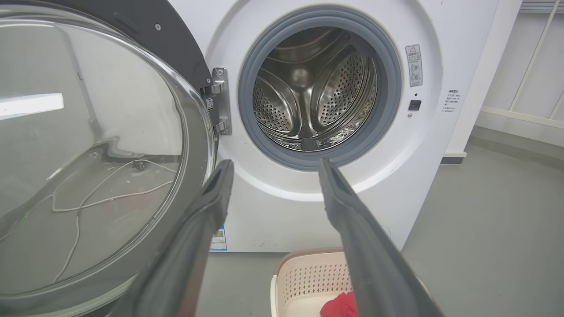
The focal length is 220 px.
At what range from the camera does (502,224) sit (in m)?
0.789

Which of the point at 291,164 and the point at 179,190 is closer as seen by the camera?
the point at 179,190

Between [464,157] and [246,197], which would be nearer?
[246,197]

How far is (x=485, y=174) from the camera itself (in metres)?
1.097

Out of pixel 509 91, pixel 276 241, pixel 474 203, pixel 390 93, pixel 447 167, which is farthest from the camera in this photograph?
pixel 509 91

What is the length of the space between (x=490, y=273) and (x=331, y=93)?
0.762m

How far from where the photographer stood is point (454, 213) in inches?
33.30

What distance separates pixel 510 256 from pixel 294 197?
0.763 metres

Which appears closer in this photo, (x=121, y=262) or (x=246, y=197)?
(x=121, y=262)

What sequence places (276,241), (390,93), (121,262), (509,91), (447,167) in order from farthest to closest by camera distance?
(509,91)
(447,167)
(276,241)
(390,93)
(121,262)

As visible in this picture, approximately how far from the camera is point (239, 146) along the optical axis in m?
0.504

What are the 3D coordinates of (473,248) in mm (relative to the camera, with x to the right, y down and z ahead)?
(654, 322, 701)

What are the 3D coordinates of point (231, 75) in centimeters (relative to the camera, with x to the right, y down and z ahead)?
(-9.7, -15.7, 43.4)

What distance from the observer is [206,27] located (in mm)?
378

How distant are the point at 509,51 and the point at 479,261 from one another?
150.2 cm

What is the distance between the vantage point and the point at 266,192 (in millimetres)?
543

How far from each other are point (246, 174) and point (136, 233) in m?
0.263

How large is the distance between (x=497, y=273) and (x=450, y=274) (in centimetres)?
15.5

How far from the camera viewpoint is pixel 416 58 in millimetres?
417

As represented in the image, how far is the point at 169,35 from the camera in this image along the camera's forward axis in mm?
294

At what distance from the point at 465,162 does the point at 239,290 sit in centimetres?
136.0

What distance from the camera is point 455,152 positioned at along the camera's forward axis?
118.2 cm

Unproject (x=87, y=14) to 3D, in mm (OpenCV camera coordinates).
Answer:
(-196, -143, 210)
